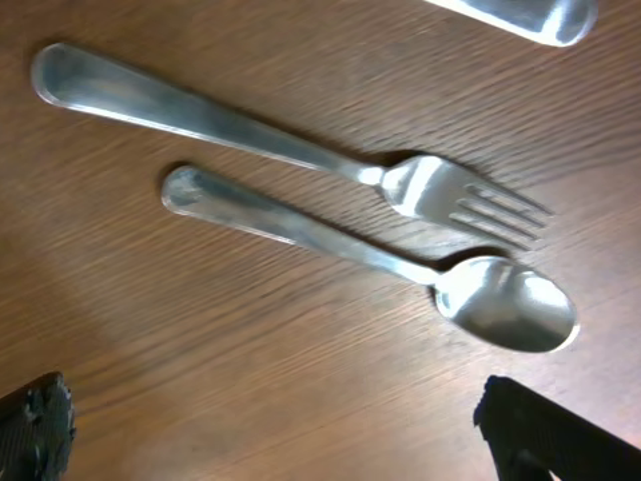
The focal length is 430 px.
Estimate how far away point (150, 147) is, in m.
0.151
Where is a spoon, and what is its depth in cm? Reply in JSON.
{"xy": [498, 299], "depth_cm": 20.6}
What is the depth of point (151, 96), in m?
0.143
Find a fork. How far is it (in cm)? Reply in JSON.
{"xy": [436, 193], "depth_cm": 17.7}
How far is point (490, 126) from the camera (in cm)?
17.0
